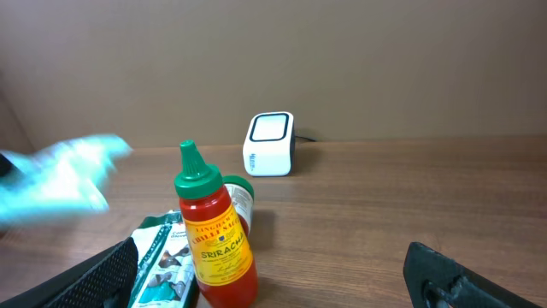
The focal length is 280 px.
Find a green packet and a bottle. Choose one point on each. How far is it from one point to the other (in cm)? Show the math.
Green packet: at (166, 285), depth ~ 30.4 cm
Bottle: at (223, 260), depth ~ 23.8 cm
Difference in the image plane ~ 9.2 cm
Depth difference = 30.4 - 23.8 = 6.6 cm
Straight-line distance = sqrt(difference in the image plane**2 + depth difference**2) = sqrt(9.2**2 + 6.6**2) = 11.3 cm
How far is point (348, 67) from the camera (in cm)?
54.4
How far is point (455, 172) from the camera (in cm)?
44.3
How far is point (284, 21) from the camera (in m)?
0.535
